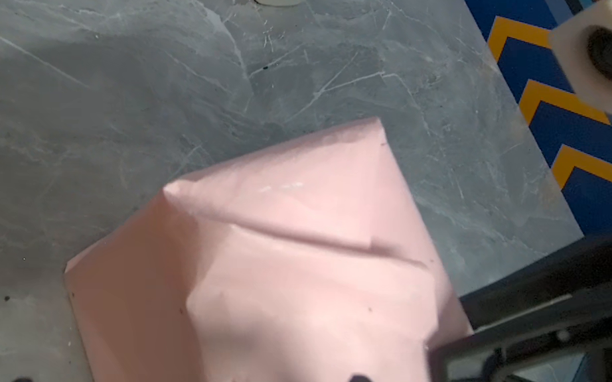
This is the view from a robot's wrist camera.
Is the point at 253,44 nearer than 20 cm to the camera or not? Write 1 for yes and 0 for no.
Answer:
0
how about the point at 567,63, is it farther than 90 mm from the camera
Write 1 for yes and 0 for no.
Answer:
1
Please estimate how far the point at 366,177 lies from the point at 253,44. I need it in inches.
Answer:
The Euclidean distance from the point at 366,177 to the point at 253,44 measures 7.9 in.
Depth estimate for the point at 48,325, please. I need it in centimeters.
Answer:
In this image, the depth of the point at 48,325 is roughly 18.2 cm.
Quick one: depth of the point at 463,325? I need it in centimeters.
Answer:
The range from the camera to the point at 463,325 is 16.0 cm.
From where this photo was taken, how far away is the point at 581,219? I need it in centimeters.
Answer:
Relative to the camera, the point at 581,219 sits at a depth of 64.7 cm.
